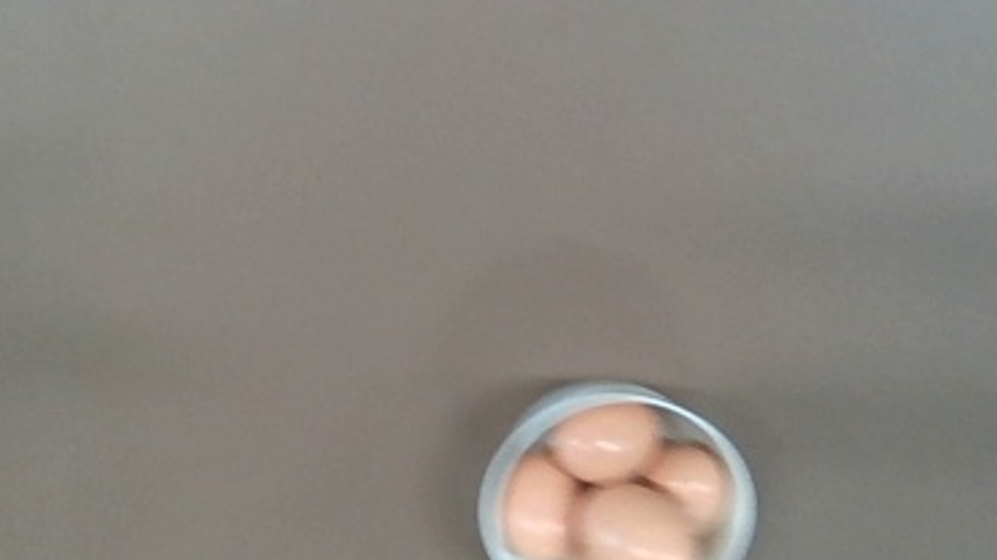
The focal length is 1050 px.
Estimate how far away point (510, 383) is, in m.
0.509
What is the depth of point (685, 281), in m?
0.490
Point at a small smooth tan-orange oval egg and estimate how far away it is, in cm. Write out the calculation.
Pixel: (602, 442)
Opposite edges: (555, 454), (661, 433)
Size in pixels = √((661 - 555)² + (454 - 433)²) = 108 px
Real size ≈ 5.2 cm
Distance = focal length × real size / size in pixels = 1050 × 5.2 / 108 = 50.6 cm
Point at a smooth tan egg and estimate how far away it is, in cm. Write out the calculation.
Pixel: (701, 483)
Opposite edges: (667, 450), (728, 518)
Size in pixels = √((728 - 667)² + (518 - 450)²) = 91 px
Real size ≈ 4.3 cm
Distance = focal length × real size / size in pixels = 1050 × 4.3 / 91 = 49.6 cm
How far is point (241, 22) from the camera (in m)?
0.465
